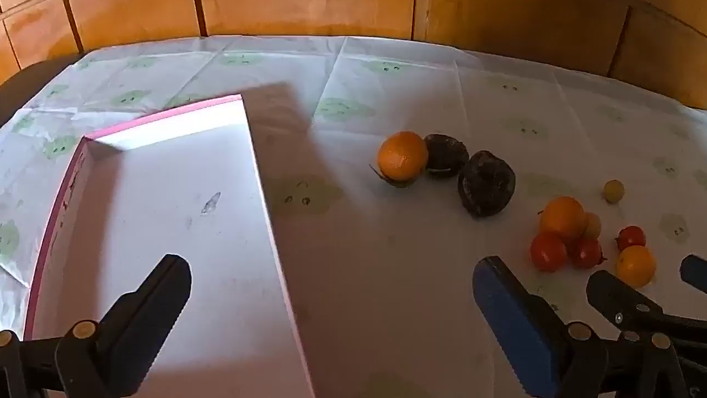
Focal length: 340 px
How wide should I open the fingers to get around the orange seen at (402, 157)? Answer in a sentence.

A grasp on the orange seen at (402, 157) requires a jaw opening of about 4.0cm.

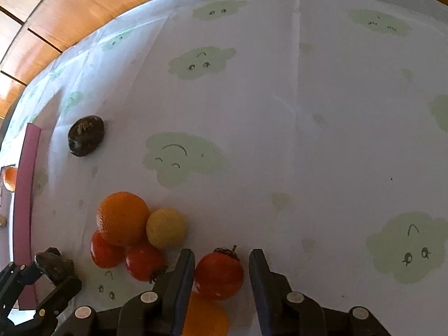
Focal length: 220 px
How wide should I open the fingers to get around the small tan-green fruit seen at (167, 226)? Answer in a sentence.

A grasp on the small tan-green fruit seen at (167, 226) requires a jaw opening of about 2.7cm.

